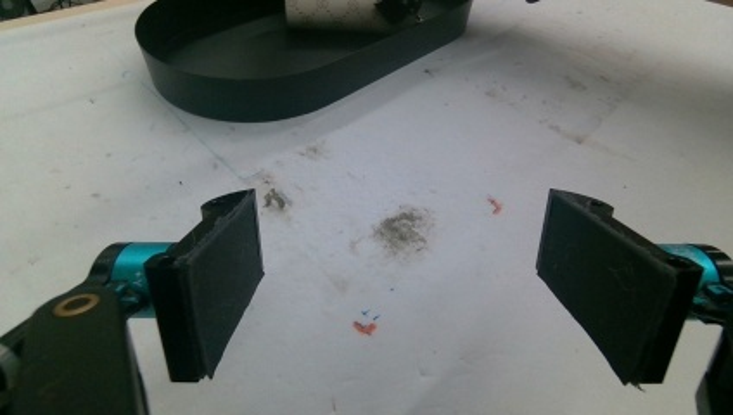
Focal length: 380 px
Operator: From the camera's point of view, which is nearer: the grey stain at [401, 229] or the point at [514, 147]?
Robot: the grey stain at [401, 229]
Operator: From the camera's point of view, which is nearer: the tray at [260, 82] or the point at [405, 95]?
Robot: the tray at [260, 82]
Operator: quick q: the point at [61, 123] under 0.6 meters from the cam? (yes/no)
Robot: yes
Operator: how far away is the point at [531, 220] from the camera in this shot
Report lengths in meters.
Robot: 0.20 meters
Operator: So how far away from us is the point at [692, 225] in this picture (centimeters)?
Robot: 20 centimeters
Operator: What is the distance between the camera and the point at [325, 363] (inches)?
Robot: 6 inches
